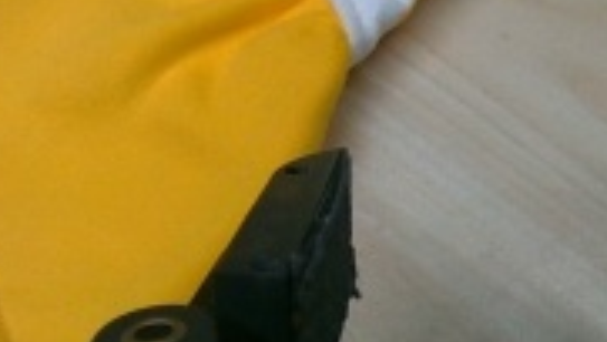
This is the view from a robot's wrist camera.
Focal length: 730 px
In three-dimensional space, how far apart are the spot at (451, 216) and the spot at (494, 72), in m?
The distance is about 0.035 metres.
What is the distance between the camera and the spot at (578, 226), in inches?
It's about 5.0 inches away.
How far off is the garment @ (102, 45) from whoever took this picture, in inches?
Somewhere near 5.9 inches.
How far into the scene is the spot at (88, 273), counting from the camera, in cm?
It's about 13.2 centimetres away.
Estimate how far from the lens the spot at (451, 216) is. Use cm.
It's about 13.2 centimetres away.
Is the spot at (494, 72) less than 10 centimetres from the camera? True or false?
False.
